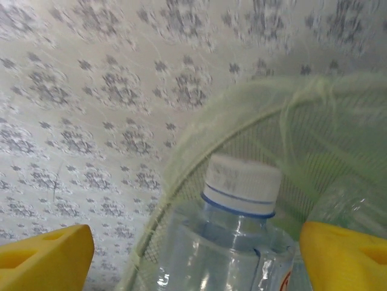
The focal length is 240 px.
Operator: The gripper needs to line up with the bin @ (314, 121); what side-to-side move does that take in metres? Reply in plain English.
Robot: Estimate: 0.092 m right.
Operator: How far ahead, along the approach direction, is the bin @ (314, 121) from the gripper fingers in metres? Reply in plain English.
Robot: Still 0.102 m.
